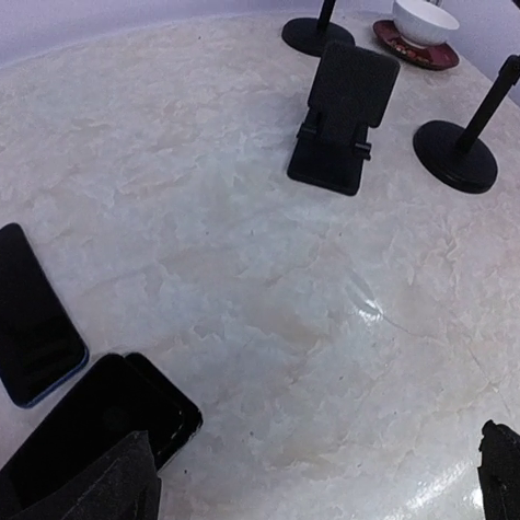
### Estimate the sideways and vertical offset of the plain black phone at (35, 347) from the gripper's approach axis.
The in-plane displacement from the gripper axis to the plain black phone at (35, 347) amounts to 19.6 cm to the left and 6.2 cm down.

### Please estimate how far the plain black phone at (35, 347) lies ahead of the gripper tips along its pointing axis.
The forward offset of the plain black phone at (35, 347) from the gripper's fingertips along the tool axis is 10.9 cm.

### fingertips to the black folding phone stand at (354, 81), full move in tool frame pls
Seen from the gripper's frame, the fingertips reach the black folding phone stand at (354, 81) by moving 3.6 cm to the right, 9.3 cm up and 28.7 cm forward.

